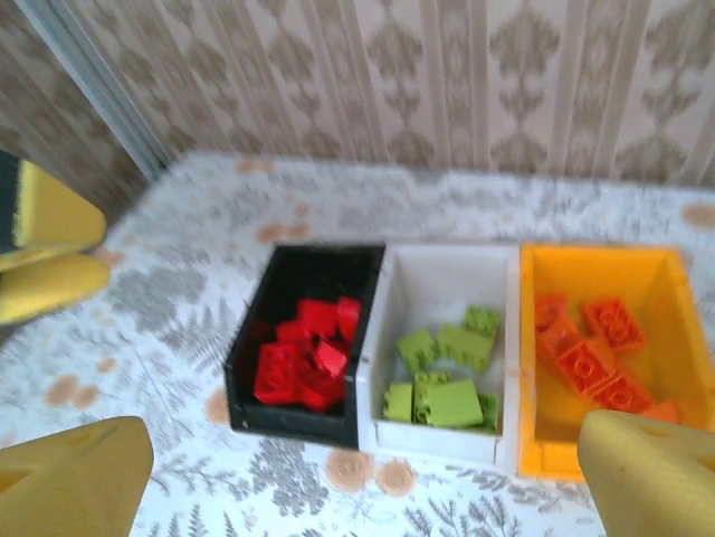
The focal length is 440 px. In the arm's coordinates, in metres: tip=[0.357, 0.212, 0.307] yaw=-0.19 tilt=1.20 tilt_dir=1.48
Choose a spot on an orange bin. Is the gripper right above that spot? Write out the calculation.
Orange bin: at (646, 276)
Going straight down, the gripper lands: below the image
Error right in the image ≈ 0.188 m
Error up in the image ≈ 0.198 m
Image right, in the arm's axes = (cos(yaw), sin(yaw)) = (cos(-0.19), sin(-0.19)) = (0.982, -0.189)
Image up, in the arm's axes = (-sin(yaw), cos(yaw)) = (0.189, 0.982)
Move = error right × image right + error up × image up = 0.188 × (0.982, -0.189) + 0.198 × (0.189, 0.982) = (0.222, 0.159) m
Goal = tip + move = (0.357, 0.212) + (0.222, 0.159) = (0.579, 0.371) m
Length of the move = √(0.222² + 0.159²) = 0.273 m
Lined up (within 0.02 m)? 0.273 ≥ 0.02, so no
